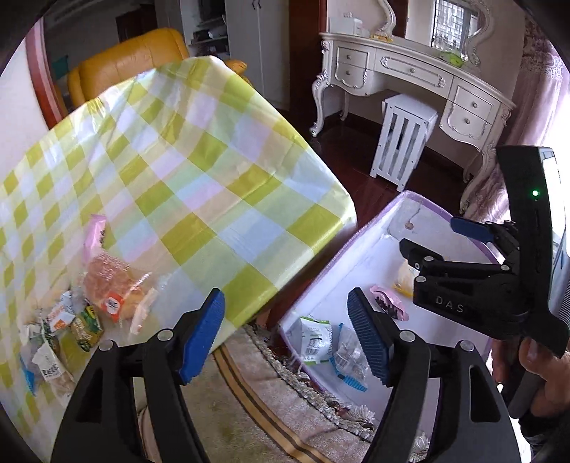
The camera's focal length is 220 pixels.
Q1. Tell me how far into the scene the spot at (151, 235) sits, measured from the camera.
A1. The distance between the lens and the spot at (151, 235) is 0.247m.

Q2. What's farther from the viewpoint: the spot at (243, 242) or the spot at (370, 79)?
A2. Looking at the spot at (243, 242) and the spot at (370, 79), the one further back is the spot at (370, 79).

Q3. how far away is the spot at (307, 72) from the camera in this shot
A3. Along the camera's viewing axis, the spot at (307, 72) is 1.212m out.

Q4. what depth is the spot at (278, 368) at
A4. Along the camera's viewing axis, the spot at (278, 368) is 0.171m out.

Q5. Tell me the distance between the camera and the spot at (285, 294).
A5. In camera coordinates, the spot at (285, 294) has a depth of 0.237m.

Q6. Less than 0.1m from the camera: is that where the spot at (187, 372) is? Yes or no?
A6. yes

Q7. How long would a straight line from the spot at (243, 242) to the spot at (370, 79) be?
A7. As the crow flies, the spot at (243, 242) to the spot at (370, 79) is 1.265m.

